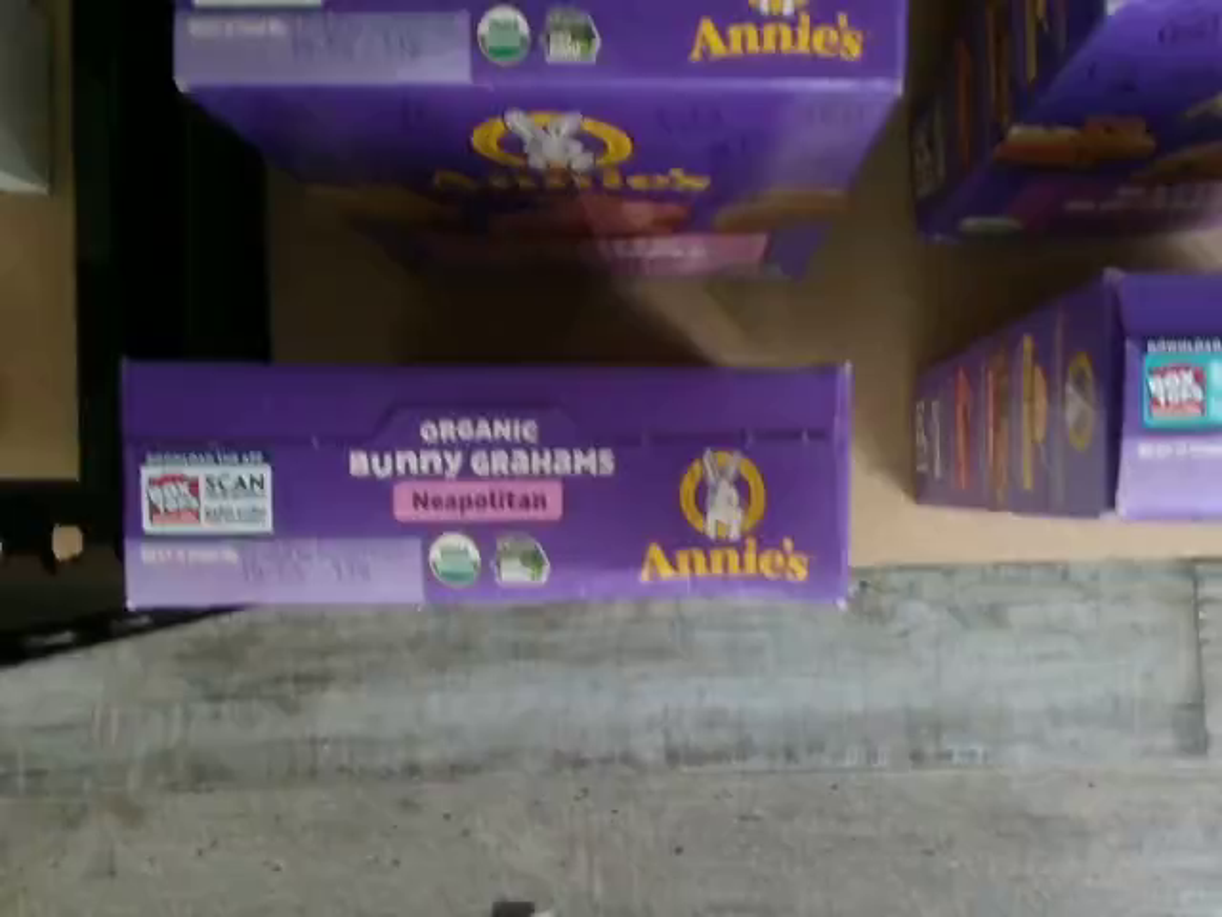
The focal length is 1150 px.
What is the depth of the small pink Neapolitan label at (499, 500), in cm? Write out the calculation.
Physical size ≈ 3.2 cm
Edge pixels: (392, 502), (562, 499)
Size in pixels = √((562 - 392)² + (502 - 499)²) = 170 px
Distance from the camera = focal length · physical size / size in pixels = 1150 · 3.2 / 170 = 21.6 cm
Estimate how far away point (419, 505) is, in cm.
21.3
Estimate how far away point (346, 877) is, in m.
0.491
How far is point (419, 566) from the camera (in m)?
0.214
